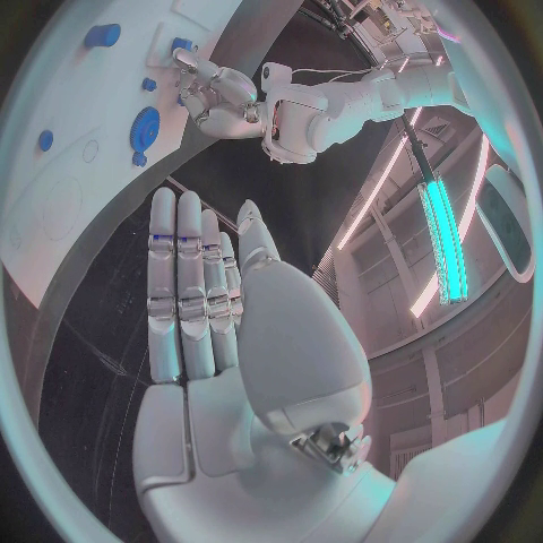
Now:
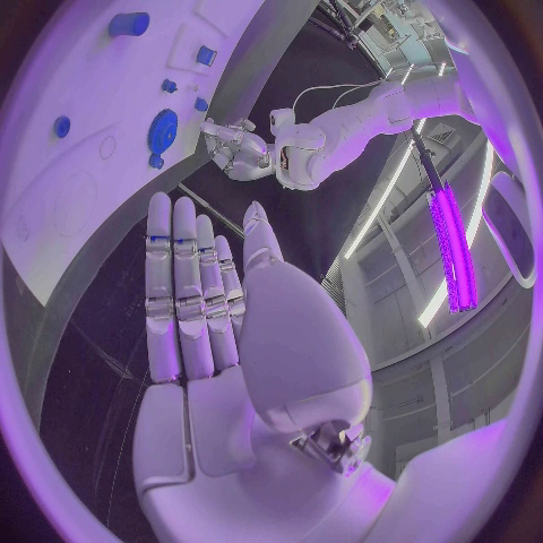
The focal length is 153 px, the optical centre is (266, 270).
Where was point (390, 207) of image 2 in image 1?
[384, 198]
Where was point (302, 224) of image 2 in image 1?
[293, 215]
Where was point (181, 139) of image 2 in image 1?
[164, 135]
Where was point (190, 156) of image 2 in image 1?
[176, 151]
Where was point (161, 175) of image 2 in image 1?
[146, 172]
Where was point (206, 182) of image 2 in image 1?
[196, 175]
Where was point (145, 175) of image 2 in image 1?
[129, 174]
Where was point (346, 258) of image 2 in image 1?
[339, 249]
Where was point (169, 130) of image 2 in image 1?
[150, 128]
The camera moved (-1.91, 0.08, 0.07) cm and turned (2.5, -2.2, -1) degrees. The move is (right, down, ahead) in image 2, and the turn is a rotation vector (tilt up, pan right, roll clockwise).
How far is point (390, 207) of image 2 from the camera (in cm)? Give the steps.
In image 1: (384, 198)
Lens distortion: too large to triangulate
Depth ≈ 245.9 cm
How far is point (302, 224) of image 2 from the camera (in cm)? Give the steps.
In image 1: (293, 215)
Lens distortion: too large to triangulate
Depth ≈ 119.4 cm
